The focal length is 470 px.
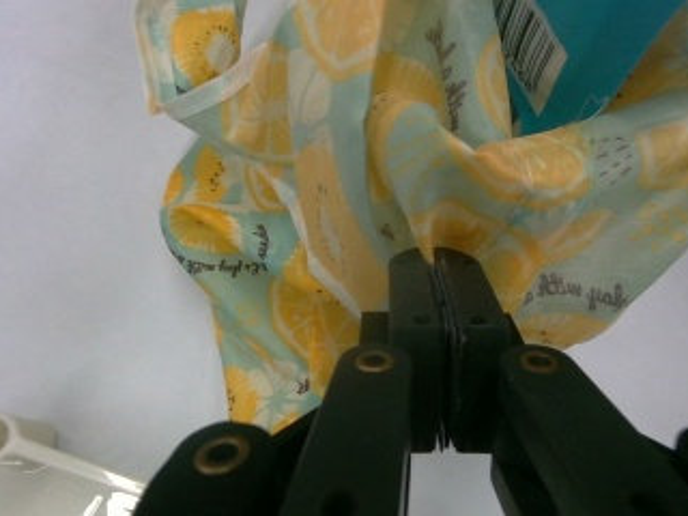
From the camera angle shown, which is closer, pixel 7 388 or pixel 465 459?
pixel 7 388

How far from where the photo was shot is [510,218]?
99 millimetres

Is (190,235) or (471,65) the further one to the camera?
(190,235)

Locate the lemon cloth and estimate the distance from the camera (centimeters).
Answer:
[446, 231], 10.8 centimeters

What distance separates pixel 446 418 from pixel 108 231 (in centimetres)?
20.2

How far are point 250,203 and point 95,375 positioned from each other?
0.100m

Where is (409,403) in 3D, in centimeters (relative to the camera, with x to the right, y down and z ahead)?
(0.9, 2.0, 6.3)

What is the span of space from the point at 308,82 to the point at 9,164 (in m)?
0.195

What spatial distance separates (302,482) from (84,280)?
20.5 cm

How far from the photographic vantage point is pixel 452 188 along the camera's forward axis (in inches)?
3.77

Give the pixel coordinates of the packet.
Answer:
(607, 54)

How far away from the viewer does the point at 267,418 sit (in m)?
0.194

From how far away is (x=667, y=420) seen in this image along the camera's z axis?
0.816 feet

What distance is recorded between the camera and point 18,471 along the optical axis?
18.7 cm

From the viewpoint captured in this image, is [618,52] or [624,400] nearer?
[618,52]

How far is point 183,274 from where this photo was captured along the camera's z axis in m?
0.231

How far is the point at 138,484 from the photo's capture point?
0.164 m

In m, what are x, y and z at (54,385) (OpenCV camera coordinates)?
(-0.119, 0.053, 0.203)

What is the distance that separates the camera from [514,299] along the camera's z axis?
12.2 centimetres
